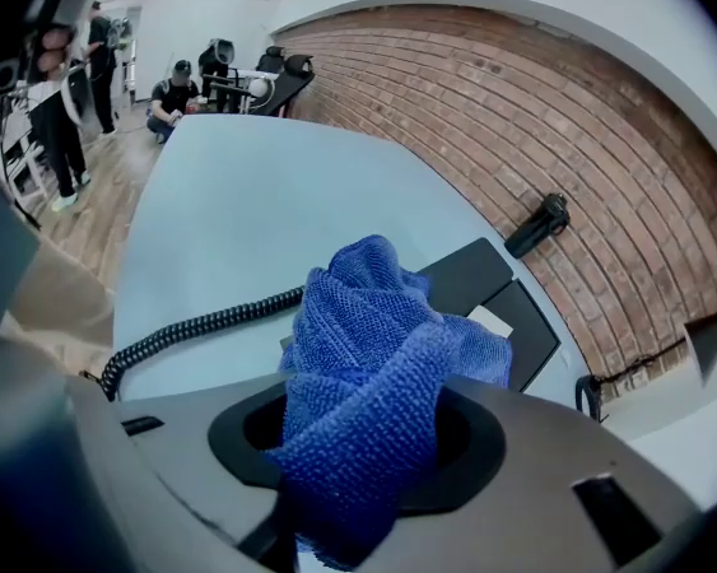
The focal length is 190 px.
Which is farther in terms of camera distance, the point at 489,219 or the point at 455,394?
the point at 489,219

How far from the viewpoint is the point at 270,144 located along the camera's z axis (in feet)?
0.987

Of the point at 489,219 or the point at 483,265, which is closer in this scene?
the point at 483,265

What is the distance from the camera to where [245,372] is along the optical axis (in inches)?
4.65

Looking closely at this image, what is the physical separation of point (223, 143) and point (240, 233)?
0.840ft

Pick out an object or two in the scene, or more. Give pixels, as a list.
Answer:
- bunched blue microfibre cloth (367,353)

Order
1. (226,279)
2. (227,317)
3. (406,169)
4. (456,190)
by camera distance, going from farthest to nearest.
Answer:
1. (456,190)
2. (406,169)
3. (226,279)
4. (227,317)

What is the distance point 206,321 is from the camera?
11.5cm

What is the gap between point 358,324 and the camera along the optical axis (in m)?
0.080

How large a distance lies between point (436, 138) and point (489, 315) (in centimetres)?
77.4

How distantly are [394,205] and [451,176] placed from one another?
457 millimetres

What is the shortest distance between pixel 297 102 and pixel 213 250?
221.2cm

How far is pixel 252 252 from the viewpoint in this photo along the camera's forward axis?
0.170m

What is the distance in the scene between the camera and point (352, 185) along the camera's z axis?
1.031 ft

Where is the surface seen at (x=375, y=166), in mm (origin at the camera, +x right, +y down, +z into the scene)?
(41, -293, 415)

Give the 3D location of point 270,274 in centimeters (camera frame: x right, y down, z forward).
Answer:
(-8.0, -1.0, 16.7)

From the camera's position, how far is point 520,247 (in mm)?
440

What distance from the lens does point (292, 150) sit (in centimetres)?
31.4
